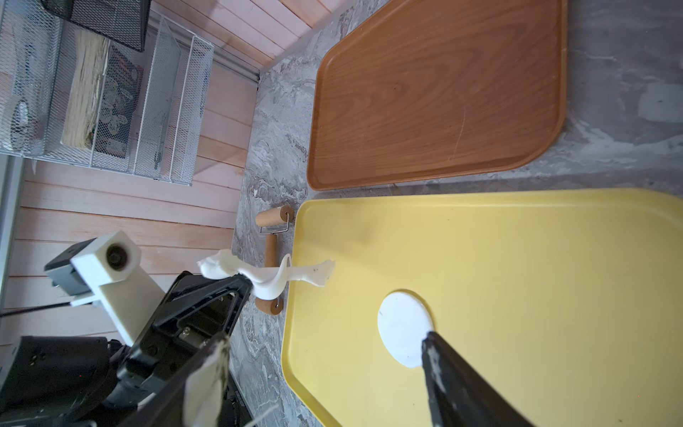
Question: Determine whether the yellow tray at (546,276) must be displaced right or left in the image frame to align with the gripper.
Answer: left

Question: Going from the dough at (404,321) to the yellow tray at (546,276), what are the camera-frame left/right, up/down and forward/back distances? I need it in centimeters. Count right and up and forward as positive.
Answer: 7.7, 6.3, -7.7

